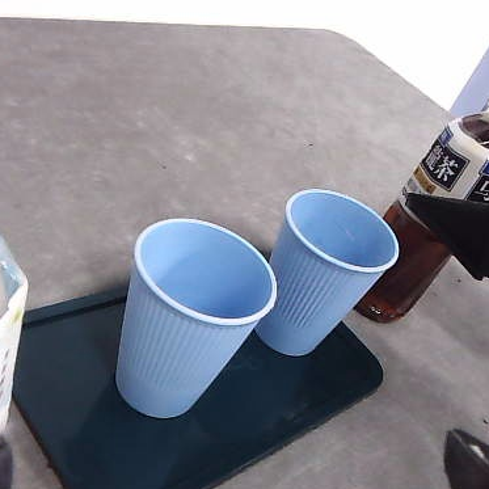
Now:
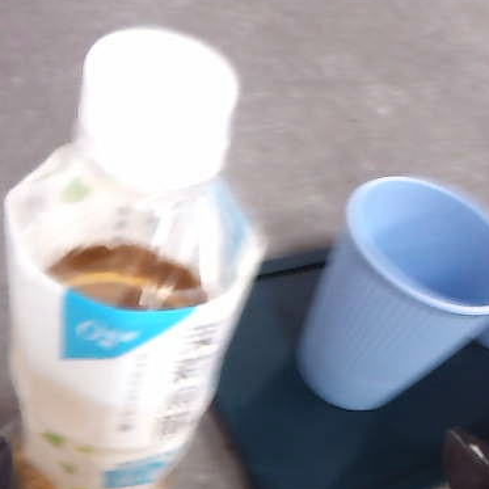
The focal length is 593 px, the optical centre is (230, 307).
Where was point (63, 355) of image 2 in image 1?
out of view
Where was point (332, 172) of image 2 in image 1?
[145, 213]
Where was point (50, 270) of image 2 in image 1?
out of view
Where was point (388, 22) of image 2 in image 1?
[194, 78]
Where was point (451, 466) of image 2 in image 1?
on the gripper
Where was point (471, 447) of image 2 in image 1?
on the gripper
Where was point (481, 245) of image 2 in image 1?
[250, 271]
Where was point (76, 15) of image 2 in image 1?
out of view
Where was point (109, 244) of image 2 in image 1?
out of view
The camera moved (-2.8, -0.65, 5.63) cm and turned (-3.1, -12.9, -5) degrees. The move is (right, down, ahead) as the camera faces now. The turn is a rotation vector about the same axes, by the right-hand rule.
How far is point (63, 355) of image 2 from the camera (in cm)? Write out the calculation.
Match in image 1: out of view, so can't triangulate
Estimated depth ~ 14.0 cm
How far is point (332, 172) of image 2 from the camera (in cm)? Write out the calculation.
Match in image 1: (145, 213)
Lens distortion: small
Without the rotation = (145, 213) rotated by (3.1, 12.9, 5) degrees = (289, 179)
Disparity in x = 289 - 332 = -43 px
Pixels from centre = 289 - 230 = 59 px
Depth = (focal length * move right - pixels from centre * move ahead) / disparity = (593 * (-2.8) - 59 * 5.63) / (-43) = (-1660.4 - 332.17) / (-43) = -1992.57 / (-43) = 46.3 cm
